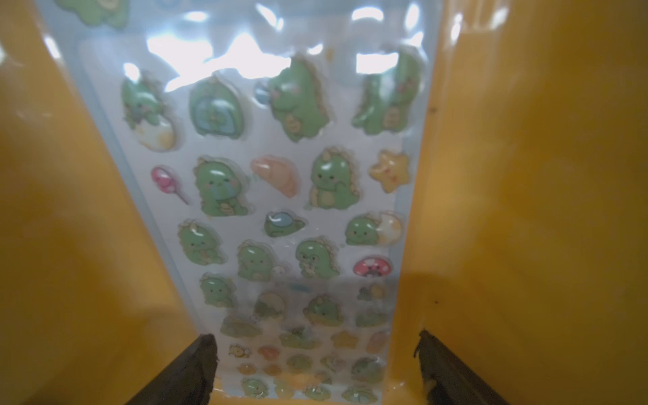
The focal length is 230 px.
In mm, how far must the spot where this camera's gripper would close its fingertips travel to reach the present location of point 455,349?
62

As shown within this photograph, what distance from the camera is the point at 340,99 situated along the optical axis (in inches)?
2.61

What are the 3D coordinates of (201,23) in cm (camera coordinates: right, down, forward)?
(-2.9, -4.6, 5.9)

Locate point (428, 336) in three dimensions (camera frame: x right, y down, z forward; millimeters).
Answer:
(43, 43, 86)

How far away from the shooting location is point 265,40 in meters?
0.060

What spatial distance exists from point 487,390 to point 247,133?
0.099 metres

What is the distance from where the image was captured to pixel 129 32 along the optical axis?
0.061 m

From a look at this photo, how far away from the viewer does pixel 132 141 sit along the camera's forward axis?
74 millimetres

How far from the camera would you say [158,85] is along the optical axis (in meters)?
0.065

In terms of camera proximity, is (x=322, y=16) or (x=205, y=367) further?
(x=205, y=367)

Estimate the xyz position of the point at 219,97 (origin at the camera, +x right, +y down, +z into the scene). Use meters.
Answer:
(-0.028, -0.033, 0.068)

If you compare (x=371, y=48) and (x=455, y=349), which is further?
(x=455, y=349)

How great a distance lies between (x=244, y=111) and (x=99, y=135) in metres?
0.050

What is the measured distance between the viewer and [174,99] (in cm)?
6.9

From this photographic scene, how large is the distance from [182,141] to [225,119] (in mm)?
18

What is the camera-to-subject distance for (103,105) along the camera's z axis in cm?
6.8

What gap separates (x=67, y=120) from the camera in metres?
0.072

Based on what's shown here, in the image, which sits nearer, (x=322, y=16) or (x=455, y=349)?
(x=322, y=16)

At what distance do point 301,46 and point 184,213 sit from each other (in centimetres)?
7.3

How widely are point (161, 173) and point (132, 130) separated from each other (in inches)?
0.65

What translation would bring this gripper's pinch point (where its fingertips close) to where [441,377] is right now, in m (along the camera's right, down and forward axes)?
(0.042, 0.000, -0.020)

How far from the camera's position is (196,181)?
0.278 feet

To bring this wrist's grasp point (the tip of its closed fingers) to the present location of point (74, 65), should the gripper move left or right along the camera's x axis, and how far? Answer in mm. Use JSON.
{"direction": "left", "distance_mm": 67}
